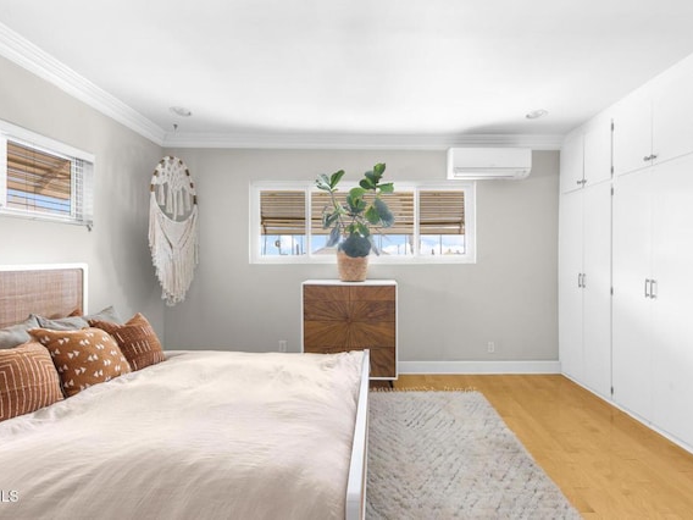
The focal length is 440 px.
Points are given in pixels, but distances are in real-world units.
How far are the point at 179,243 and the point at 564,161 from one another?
3965 millimetres

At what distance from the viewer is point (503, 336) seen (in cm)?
463

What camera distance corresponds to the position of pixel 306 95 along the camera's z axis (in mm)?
3455

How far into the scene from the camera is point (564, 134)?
4.48 metres

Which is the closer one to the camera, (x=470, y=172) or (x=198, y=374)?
(x=198, y=374)

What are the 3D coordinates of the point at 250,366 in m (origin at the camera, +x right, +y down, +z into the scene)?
(-0.54, 0.60, 2.46)

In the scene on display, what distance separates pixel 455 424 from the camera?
124 inches

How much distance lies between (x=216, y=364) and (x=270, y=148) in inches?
110

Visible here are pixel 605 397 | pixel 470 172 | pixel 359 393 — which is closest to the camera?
pixel 359 393

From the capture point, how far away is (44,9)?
2306 mm

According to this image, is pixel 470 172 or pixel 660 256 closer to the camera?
pixel 660 256

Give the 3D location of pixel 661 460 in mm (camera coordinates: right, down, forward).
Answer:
(1901, 1209, 2588)

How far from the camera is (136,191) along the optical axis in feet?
13.4

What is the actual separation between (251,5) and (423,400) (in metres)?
3.09

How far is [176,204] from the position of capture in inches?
166

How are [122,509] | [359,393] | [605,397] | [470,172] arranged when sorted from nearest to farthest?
[122,509], [359,393], [605,397], [470,172]

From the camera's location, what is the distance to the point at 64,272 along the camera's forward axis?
121 inches

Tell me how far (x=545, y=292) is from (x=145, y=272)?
410 cm

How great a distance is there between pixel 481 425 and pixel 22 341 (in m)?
2.86

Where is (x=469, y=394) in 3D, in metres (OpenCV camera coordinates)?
(1.09, 1.19, 3.83)

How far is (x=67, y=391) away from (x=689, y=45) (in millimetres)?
3952

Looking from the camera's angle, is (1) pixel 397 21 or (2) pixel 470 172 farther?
(2) pixel 470 172

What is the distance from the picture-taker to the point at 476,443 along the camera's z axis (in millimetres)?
2825
